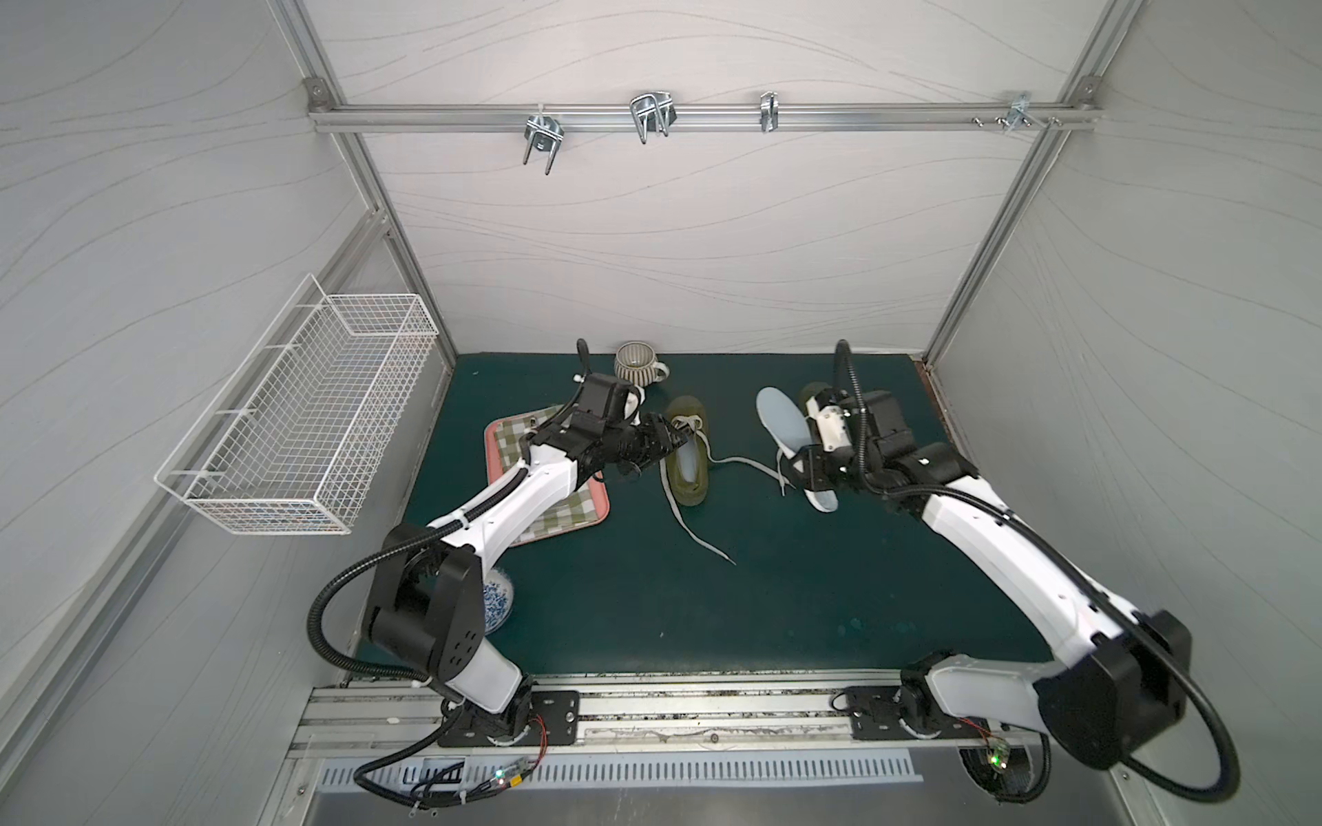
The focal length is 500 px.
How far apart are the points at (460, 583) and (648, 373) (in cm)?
74.9
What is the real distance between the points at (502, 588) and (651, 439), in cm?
37.9
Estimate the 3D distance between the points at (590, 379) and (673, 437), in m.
0.203
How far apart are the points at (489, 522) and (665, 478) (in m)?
0.560
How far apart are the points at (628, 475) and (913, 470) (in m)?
0.418
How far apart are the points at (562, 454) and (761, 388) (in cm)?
40.5
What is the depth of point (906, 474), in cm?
55.2
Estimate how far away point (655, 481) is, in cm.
102.0
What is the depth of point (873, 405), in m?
0.610
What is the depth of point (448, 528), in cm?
46.4
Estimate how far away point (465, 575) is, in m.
0.434
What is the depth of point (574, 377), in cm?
68.4
